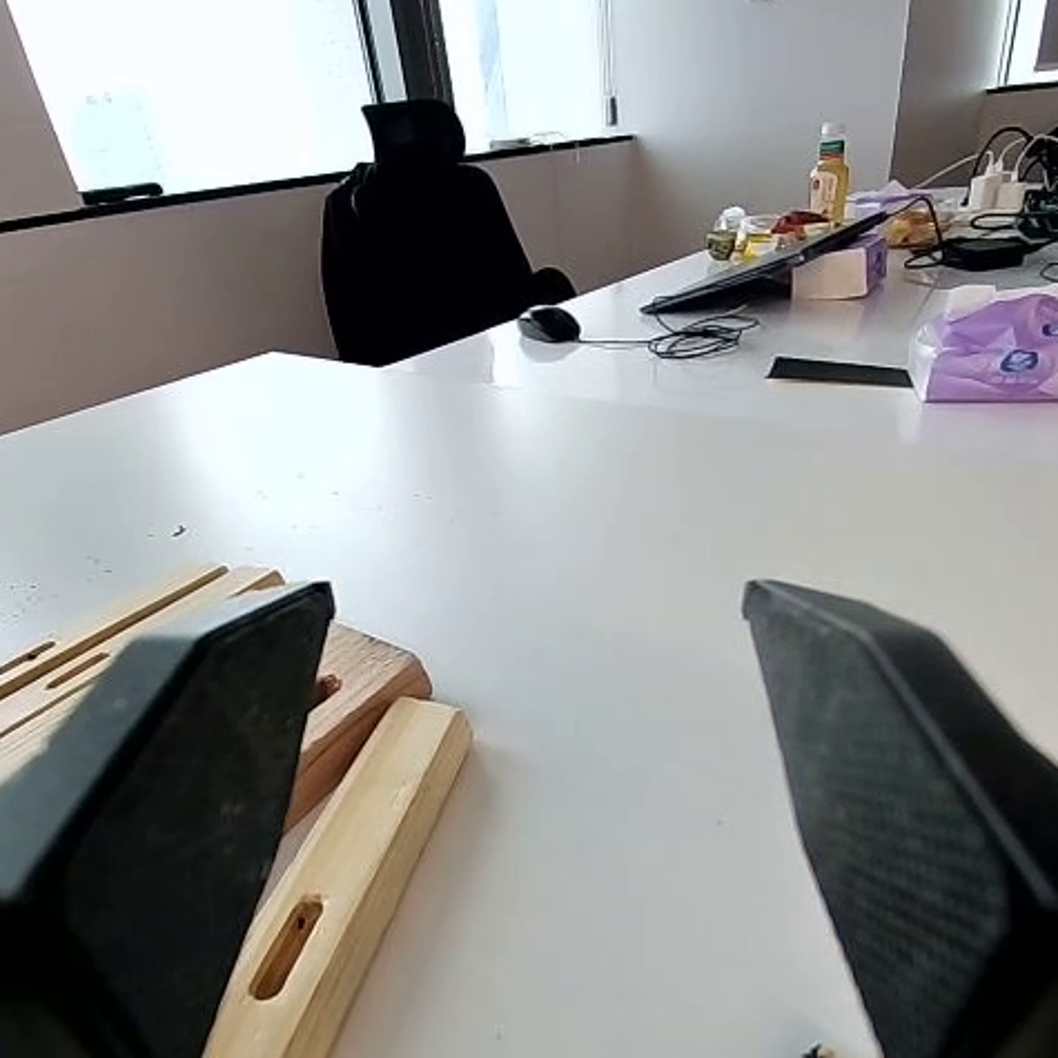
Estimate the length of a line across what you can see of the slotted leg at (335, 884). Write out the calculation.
Real size ≈ 3.9 cm
Endpoints: (290, 863), (395, 912)
Size in pixels = √((395 − 290)² + (912 − 863)²) = 116 px
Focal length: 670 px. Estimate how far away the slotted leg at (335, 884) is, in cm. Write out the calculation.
Distance from the camera = focal length × real size ÷ size in pixels = 670 × 3.9 ÷ 116 = 22.5 cm
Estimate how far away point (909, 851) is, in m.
0.064
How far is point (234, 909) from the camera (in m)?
0.076
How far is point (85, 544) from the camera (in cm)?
51.6
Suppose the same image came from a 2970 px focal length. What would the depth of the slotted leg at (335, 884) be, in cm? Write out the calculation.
Distance from the camera = focal length × real size ÷ size in pixels = 2970 × 3.9 ÷ 116 = 99.9 cm
